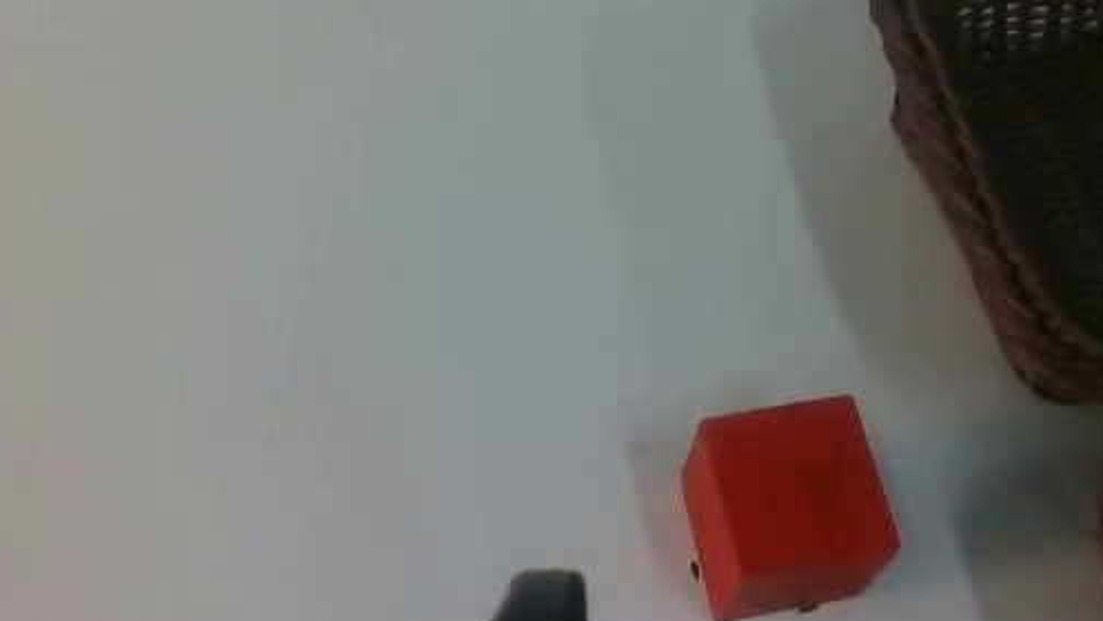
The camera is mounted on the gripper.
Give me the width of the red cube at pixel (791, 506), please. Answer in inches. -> 2.5 inches
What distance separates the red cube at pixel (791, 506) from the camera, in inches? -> 15.4 inches
